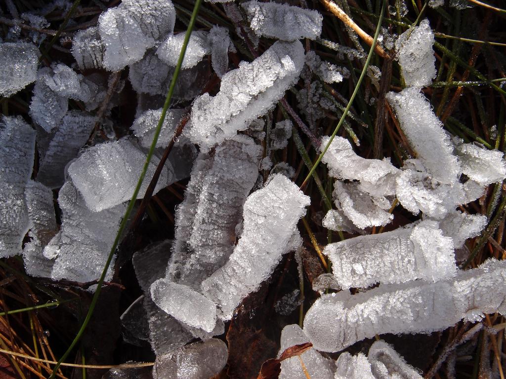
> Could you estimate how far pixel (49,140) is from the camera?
around 18.8 cm
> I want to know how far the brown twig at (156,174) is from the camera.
around 18.0 cm
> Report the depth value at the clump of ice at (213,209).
around 17.9 cm
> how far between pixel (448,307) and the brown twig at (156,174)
around 9.9 cm
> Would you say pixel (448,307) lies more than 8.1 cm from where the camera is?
yes
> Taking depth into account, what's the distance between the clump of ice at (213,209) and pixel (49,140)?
around 6.0 cm
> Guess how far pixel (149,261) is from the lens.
around 19.0 cm
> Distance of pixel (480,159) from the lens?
around 18.1 cm
